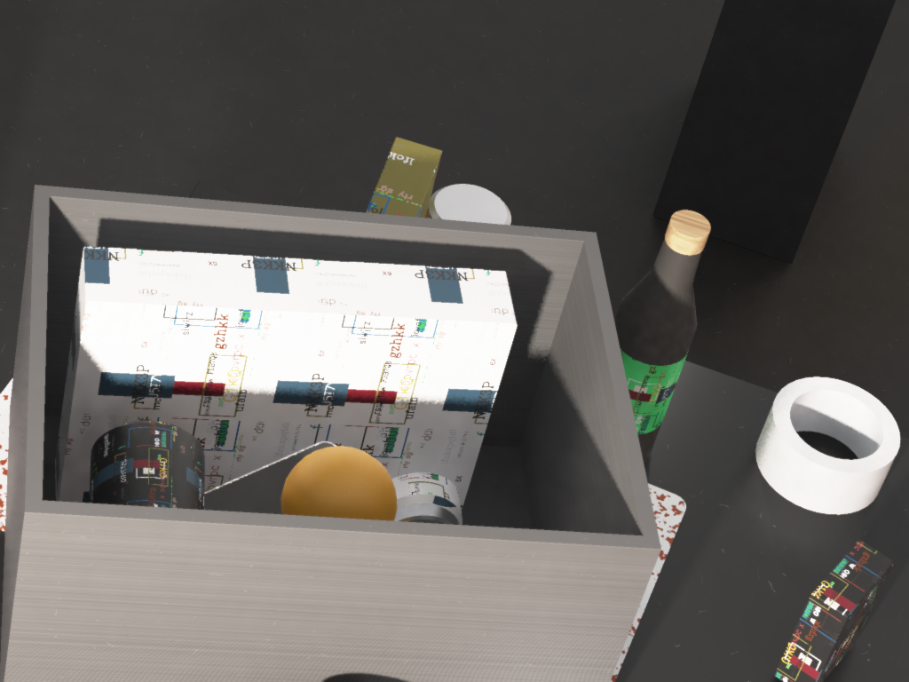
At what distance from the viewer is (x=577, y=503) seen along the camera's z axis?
176.4 centimetres

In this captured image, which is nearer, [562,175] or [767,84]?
[767,84]

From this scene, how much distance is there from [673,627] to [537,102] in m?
1.854

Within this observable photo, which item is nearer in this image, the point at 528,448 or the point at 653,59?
the point at 528,448

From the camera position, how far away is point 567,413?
1.809 m

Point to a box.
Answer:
(284, 360)

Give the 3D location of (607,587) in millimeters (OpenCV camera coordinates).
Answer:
(99, 159, 1618)

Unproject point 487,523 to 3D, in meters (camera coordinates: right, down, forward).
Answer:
(0.025, 0.137, 1.881)

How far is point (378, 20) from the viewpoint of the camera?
368.4 centimetres

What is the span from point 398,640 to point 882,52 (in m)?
2.440

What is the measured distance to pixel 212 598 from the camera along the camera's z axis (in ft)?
5.206

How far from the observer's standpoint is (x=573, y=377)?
179.9cm

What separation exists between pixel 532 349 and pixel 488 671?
0.297 metres

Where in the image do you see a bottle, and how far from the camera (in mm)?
(660, 324), 1857 mm

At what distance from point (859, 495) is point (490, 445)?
0.292 m

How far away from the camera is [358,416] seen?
1764 mm

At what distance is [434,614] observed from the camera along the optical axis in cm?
162.0

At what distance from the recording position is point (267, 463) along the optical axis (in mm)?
1786

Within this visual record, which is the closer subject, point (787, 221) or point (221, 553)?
point (221, 553)
